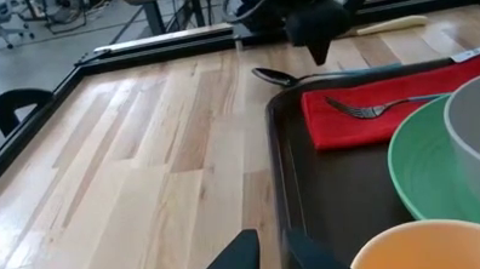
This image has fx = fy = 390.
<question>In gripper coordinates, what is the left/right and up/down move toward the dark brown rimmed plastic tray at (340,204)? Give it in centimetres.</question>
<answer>You'd move 7.7 cm to the right and 7.9 cm down.</answer>
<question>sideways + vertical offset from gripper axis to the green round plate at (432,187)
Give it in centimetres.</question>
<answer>The sideways and vertical offset from the gripper's axis to the green round plate at (432,187) is 14.4 cm to the right and 5.5 cm down.</answer>
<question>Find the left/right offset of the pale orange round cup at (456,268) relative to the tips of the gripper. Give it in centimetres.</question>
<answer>Just about 9.3 cm to the right.</answer>
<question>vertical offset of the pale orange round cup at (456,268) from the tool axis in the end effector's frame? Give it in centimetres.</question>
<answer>The TCP, moving up or down in the end effector's frame to center on the pale orange round cup at (456,268), needs to go 4.7 cm down.</answer>
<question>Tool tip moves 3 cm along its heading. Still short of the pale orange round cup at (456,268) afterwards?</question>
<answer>yes</answer>
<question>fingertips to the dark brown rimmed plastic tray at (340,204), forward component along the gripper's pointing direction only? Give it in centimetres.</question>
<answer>21.9 cm more.</answer>
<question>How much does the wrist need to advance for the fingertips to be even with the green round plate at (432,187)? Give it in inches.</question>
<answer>About 7.8 in, forward only.</answer>
